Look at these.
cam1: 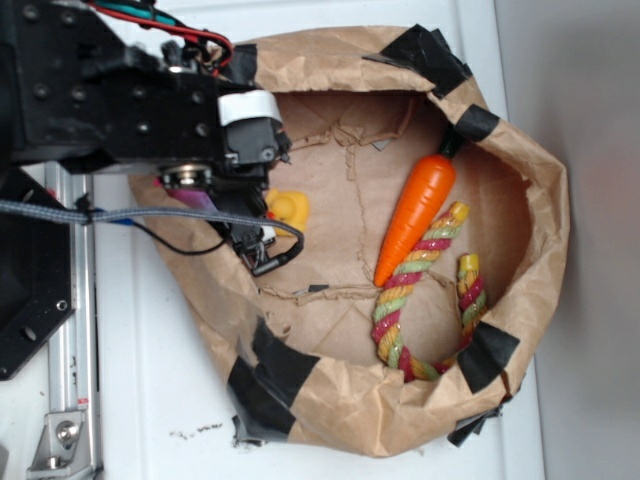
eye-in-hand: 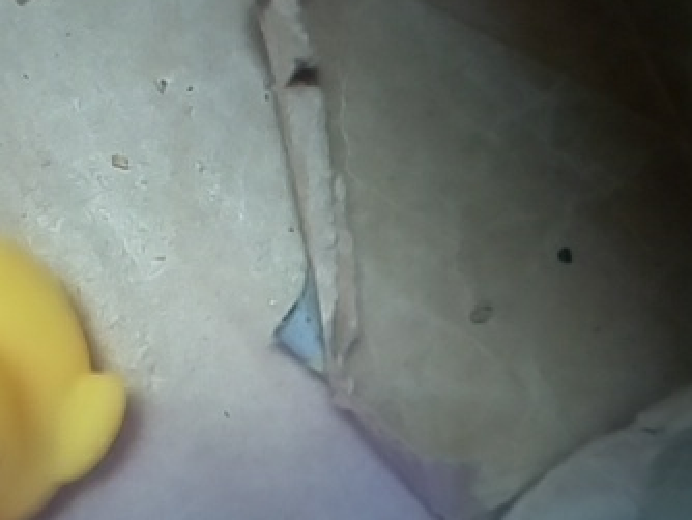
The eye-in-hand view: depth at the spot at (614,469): 9.3 cm.
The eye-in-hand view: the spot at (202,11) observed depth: 9.3 cm.
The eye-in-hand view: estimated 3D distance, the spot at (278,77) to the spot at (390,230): 2.5 cm.
